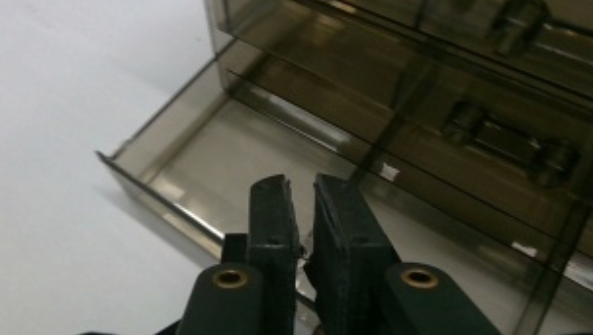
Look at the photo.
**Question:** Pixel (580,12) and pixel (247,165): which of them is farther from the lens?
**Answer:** Pixel (247,165).

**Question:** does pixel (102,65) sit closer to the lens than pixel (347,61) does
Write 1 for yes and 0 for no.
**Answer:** 0

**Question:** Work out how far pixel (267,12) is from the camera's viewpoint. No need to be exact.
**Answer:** About 6 inches.

